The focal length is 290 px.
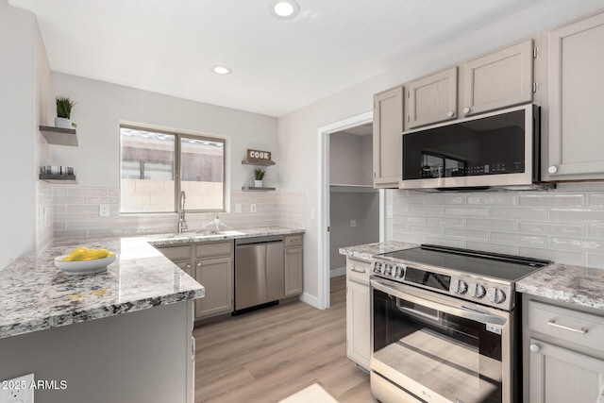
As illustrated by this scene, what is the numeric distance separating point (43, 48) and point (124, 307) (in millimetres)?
2506

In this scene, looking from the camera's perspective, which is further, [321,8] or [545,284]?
[321,8]

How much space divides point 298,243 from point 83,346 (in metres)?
2.82

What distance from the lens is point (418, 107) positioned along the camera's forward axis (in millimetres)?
2146

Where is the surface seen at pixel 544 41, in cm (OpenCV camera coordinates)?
(132, -88, 158)

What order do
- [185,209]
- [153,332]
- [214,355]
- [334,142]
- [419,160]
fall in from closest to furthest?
[153,332]
[419,160]
[214,355]
[185,209]
[334,142]

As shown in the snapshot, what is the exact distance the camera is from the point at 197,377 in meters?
2.16

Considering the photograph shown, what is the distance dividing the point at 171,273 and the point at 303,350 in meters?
1.60

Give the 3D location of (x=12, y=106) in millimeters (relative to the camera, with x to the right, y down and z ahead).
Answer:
(-1847, -609, 1847)

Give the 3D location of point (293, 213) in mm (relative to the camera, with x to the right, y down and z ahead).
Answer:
(-110, 168, 3957)

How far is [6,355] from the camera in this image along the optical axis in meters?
0.91

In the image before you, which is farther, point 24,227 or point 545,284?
point 24,227

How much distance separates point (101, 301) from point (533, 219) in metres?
2.35

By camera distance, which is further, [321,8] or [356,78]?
[356,78]

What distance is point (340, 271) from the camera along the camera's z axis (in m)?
5.07

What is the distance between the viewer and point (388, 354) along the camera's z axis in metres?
1.84

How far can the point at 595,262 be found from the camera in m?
1.61

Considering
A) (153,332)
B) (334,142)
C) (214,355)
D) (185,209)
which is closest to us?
(153,332)

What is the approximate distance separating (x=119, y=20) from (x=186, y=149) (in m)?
1.82

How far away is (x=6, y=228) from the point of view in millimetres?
1810

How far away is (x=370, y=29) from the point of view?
6.90 feet

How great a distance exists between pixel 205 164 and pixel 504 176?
3.30 meters

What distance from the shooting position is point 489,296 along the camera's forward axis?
54.8 inches
